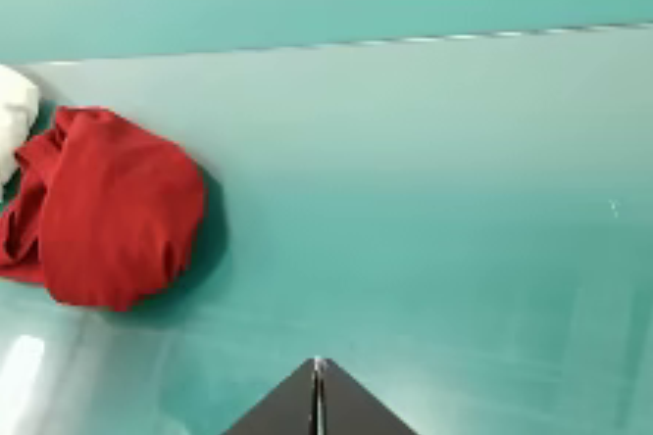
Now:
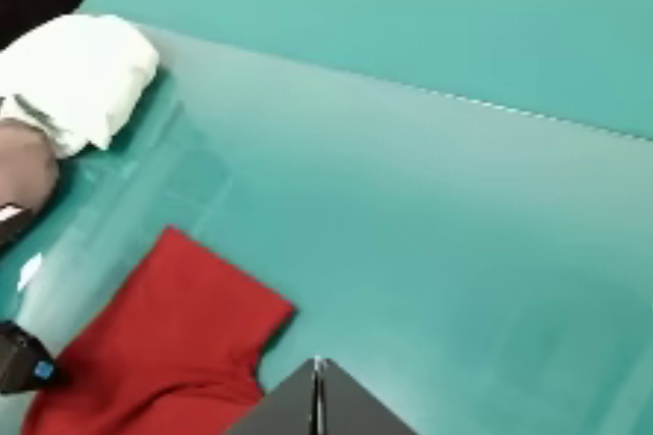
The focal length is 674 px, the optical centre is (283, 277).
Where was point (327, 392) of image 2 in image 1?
on the gripper
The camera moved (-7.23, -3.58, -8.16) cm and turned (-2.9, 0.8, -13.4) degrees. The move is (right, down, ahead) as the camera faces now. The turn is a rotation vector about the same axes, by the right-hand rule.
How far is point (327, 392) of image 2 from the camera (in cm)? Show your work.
Match in image 1: it moves with the camera, so can't triangulate
Estimated depth: about 14.6 cm
